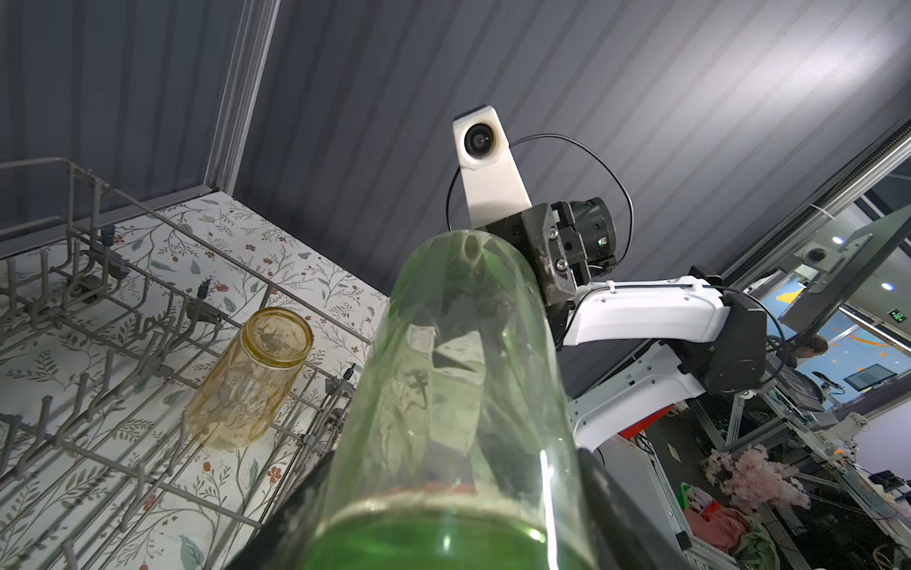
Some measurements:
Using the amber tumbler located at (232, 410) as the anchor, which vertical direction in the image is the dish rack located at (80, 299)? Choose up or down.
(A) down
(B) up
B
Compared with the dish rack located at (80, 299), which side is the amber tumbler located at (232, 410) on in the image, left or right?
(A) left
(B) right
B
